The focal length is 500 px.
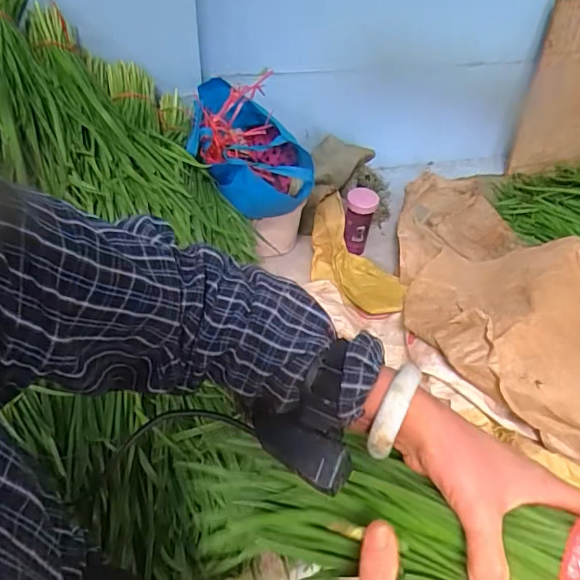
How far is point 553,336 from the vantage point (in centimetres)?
85.5

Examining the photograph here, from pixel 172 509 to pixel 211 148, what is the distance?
0.64m

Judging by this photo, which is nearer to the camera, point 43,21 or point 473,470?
point 473,470

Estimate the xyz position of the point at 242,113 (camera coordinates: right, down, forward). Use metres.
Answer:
(-0.099, -0.370, 1.039)

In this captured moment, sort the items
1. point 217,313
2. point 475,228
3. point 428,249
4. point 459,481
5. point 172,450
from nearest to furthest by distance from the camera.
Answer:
point 459,481
point 217,313
point 172,450
point 428,249
point 475,228

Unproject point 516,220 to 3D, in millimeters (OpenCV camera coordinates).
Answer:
(568, -175, 1242)

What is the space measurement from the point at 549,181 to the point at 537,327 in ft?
2.07

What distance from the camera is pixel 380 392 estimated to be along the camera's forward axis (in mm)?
337

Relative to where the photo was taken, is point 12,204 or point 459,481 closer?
point 12,204

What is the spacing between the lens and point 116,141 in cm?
87.1

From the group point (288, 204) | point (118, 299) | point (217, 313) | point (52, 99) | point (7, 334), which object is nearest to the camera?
point (7, 334)

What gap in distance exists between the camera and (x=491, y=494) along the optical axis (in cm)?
30.5

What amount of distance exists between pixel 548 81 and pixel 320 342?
3.768 feet

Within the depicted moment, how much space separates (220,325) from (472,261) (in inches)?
35.84

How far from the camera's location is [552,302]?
0.90 meters

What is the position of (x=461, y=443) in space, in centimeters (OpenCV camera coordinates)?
(11.1, 9.9, 32.1)

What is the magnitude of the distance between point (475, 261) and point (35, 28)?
1.00 metres

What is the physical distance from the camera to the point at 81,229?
0.868 feet

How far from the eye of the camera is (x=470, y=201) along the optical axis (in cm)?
127.6

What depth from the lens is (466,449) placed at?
0.32m

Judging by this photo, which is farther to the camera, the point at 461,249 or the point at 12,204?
the point at 461,249

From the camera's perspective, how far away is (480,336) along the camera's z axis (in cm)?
81.6

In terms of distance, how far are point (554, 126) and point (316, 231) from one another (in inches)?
26.57
